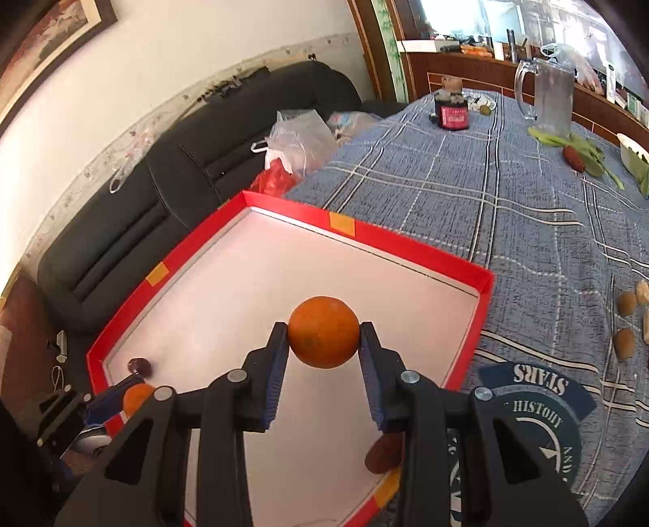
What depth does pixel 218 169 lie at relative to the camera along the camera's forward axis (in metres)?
0.86

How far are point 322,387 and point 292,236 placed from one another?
14.3 centimetres

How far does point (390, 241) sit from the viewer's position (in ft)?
0.59

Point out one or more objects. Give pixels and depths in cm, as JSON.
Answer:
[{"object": "tabletop", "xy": [507, 203], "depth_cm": 19.8}]

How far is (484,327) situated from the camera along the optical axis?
0.461 feet

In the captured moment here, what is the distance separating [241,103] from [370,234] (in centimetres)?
98.9

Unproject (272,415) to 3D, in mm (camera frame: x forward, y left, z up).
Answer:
(72, 16, -49)

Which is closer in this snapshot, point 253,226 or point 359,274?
point 359,274

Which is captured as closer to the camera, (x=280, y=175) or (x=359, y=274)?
(x=359, y=274)

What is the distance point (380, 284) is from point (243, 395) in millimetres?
131

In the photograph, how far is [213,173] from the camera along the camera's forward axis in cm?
86.1

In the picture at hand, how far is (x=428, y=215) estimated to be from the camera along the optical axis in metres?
0.22

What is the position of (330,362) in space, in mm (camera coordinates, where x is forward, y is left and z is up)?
(107, -4, -42)

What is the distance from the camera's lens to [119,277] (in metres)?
0.76

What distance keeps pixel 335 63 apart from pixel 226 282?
1511 mm

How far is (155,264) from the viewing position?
0.82 meters

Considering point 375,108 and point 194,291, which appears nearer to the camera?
point 194,291

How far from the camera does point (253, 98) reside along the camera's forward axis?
33.40 inches
